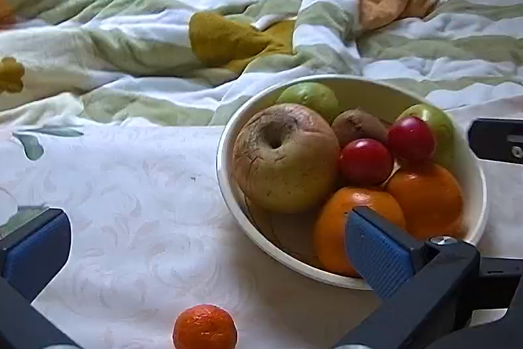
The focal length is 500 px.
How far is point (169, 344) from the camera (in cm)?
25.8
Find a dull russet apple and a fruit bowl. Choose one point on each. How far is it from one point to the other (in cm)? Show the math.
Dull russet apple: at (286, 153), depth ≈ 28.7 cm
Fruit bowl: at (348, 90), depth ≈ 39.0 cm
Offset in the image plane ≈ 7.9 cm
Depth offset = 39.0 − 28.7 = 10.3 cm
Distance = √(offset in the image plane² + depth offset²) = √(7.9² + 10.3²) = 13.0 cm
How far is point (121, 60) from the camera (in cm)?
74.0
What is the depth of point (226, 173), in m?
0.315
